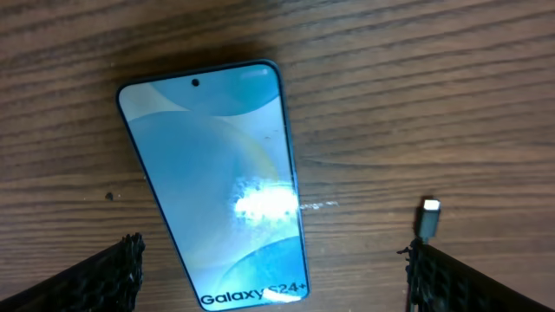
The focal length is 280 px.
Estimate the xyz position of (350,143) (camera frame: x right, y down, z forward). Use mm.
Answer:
(39, -7, 151)

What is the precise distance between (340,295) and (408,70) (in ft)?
0.53

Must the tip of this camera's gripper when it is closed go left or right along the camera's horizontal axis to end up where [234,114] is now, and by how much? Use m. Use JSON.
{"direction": "left", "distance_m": 0.018}

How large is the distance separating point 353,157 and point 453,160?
0.06 metres

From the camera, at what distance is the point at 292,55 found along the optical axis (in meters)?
0.13

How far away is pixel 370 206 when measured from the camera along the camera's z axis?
0.17 metres

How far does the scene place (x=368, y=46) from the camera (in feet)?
0.42

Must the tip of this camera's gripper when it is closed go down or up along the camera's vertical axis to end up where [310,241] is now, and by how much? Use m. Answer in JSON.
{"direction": "down", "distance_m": 0.020}

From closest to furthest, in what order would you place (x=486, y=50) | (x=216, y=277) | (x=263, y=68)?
(x=263, y=68)
(x=486, y=50)
(x=216, y=277)

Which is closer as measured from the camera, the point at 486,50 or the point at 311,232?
the point at 486,50

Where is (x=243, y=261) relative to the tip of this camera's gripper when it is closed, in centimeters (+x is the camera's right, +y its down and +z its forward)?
(-1.9, 2.6, 6.6)

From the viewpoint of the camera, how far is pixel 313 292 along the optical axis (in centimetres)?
20.2

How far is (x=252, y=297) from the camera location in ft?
0.58

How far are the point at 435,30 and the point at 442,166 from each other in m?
0.08

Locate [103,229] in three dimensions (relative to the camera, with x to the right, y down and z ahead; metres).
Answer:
(-0.103, 0.043, 0.164)

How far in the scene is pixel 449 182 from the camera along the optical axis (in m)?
0.17

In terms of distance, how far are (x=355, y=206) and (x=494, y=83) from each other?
0.10 meters

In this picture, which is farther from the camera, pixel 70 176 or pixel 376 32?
pixel 70 176

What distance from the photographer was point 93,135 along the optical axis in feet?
0.46

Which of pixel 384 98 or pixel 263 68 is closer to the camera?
pixel 263 68

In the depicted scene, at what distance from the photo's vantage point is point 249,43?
0.12 m

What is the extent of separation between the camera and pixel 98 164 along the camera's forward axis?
146 millimetres

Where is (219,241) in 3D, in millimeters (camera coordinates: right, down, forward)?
(-32, 46, 153)

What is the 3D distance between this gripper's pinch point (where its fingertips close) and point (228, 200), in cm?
5.3

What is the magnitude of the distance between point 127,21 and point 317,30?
8.2 centimetres

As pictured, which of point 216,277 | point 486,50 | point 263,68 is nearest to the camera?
point 263,68

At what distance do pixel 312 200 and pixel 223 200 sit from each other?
54 millimetres
